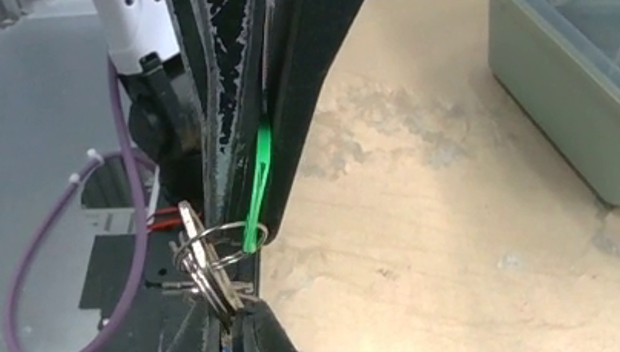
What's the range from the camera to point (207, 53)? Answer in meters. About 0.122 m.
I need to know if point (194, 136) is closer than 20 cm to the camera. No.
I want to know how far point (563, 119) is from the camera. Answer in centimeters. Maybe 52.9 cm.
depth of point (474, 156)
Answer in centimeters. 56.3 cm from the camera.
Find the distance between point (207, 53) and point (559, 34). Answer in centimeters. That's roughly 41.8 cm.
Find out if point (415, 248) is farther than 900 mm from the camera No.
